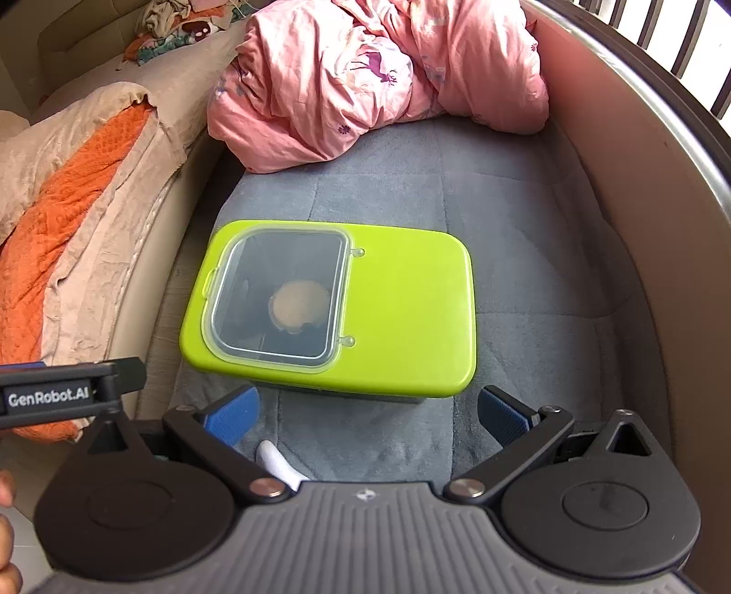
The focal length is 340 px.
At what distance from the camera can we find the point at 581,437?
74 mm

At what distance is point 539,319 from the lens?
533 millimetres

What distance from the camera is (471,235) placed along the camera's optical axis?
2.055 feet

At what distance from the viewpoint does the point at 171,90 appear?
2.579 feet

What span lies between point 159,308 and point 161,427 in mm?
1029

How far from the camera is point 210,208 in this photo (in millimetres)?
1140

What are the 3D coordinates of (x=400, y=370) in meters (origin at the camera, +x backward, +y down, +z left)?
(-0.378, 0.068, -0.039)

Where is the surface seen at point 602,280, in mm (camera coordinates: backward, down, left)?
(-548, -60, -469)

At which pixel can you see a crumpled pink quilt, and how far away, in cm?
(365,73), 57.1 cm

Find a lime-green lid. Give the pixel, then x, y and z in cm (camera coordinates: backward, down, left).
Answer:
(410,311), at (-41.0, 0.1, -5.5)

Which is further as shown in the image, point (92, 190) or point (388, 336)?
point (92, 190)

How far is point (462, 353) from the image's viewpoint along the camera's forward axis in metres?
0.39

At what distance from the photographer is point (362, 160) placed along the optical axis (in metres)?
0.75

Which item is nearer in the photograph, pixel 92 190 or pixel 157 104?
pixel 92 190

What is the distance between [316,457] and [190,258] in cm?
87.7

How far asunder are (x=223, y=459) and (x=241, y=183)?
799mm

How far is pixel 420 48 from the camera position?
0.60 m

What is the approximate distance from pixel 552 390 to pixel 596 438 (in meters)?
0.49

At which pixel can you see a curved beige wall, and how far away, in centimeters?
[639, 206], 45.0 centimeters

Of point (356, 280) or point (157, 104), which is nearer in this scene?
point (356, 280)
